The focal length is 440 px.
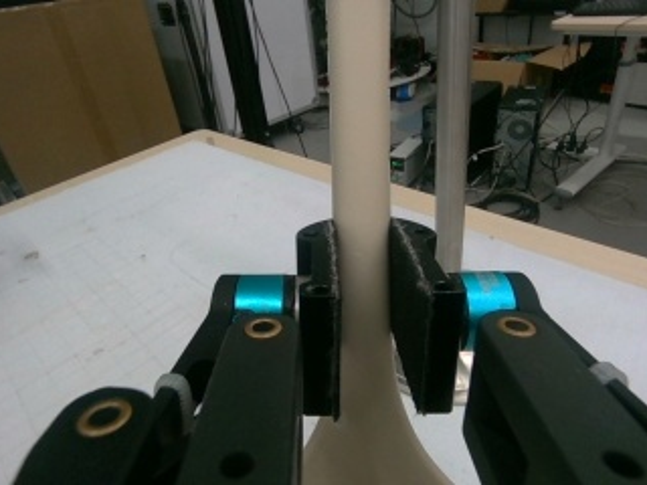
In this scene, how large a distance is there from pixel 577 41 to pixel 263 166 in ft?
8.503

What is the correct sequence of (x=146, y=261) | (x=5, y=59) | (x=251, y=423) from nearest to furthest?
(x=251, y=423) < (x=146, y=261) < (x=5, y=59)

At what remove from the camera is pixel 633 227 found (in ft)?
4.958

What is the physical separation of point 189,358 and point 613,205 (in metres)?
1.917

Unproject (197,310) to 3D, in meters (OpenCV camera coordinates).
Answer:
(-0.119, 0.063, 0.411)

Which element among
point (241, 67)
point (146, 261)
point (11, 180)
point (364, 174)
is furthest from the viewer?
point (11, 180)

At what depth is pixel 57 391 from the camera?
1.142 ft

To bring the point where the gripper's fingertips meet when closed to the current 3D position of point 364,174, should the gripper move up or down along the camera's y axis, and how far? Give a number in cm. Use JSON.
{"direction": "up", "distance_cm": 2.1}

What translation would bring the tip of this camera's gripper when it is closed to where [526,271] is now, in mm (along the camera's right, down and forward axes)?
(175, 20, 284)

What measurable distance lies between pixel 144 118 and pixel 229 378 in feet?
7.384

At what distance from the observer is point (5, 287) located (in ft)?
1.586

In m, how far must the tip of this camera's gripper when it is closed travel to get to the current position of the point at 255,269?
0.349

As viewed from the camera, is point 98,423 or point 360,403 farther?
point 360,403

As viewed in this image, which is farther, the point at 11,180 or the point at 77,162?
the point at 11,180

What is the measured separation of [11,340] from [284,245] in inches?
10.93

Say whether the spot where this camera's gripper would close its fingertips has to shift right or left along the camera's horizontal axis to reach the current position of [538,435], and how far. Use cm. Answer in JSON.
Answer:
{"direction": "right", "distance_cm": 1.7}

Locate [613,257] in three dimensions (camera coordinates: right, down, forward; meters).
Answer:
(0.272, 0.014, 0.413)

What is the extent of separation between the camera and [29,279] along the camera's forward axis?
490 mm

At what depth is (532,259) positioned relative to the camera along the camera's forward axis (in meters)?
0.410

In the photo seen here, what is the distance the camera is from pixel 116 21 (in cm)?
182.7

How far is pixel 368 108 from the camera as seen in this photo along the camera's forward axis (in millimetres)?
92

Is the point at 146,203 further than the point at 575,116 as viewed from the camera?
No

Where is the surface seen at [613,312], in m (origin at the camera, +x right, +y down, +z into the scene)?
(0.225, 0.054, 0.342)

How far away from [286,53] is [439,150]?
249.9cm

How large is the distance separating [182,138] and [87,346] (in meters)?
0.597

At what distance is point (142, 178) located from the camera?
2.287ft

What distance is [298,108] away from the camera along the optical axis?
274.7cm
